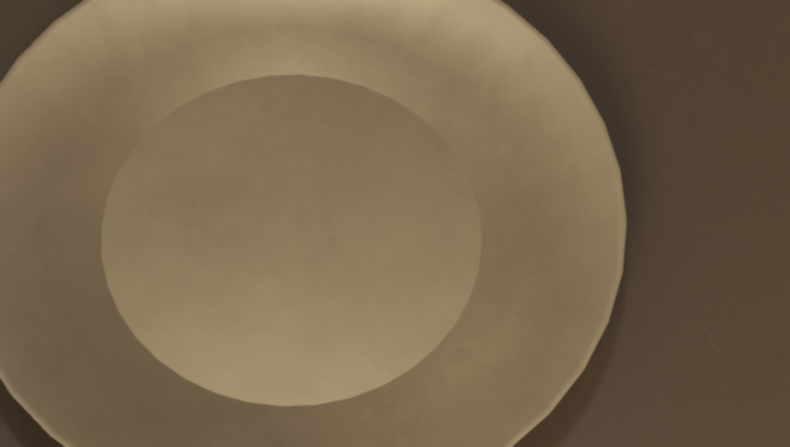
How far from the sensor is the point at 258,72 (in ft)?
3.286

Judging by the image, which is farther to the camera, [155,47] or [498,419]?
[155,47]

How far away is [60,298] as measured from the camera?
0.941 metres

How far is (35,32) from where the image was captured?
101.4 centimetres

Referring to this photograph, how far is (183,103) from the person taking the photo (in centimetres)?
99.4

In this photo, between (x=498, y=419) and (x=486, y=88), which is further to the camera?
(x=486, y=88)

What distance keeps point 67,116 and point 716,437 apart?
0.949 feet

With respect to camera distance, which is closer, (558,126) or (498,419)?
(498,419)

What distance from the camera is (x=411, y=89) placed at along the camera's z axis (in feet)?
3.272

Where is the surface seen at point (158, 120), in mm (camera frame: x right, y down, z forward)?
(-97, -42, 989)

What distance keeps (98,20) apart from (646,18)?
23.1 centimetres

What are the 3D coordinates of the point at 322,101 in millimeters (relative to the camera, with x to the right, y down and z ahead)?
(-30, -50, 996)

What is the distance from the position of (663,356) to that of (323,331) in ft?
0.438

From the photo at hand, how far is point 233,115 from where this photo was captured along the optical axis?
99.1 cm

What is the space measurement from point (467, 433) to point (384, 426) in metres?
0.033

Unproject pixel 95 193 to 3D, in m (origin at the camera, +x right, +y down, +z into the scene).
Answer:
(-0.120, -0.012, 0.970)

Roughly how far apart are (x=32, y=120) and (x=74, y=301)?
8.0 centimetres

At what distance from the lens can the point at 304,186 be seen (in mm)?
976

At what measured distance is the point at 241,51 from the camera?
39.48 inches

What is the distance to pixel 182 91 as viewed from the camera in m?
0.995

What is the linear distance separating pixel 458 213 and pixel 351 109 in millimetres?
65
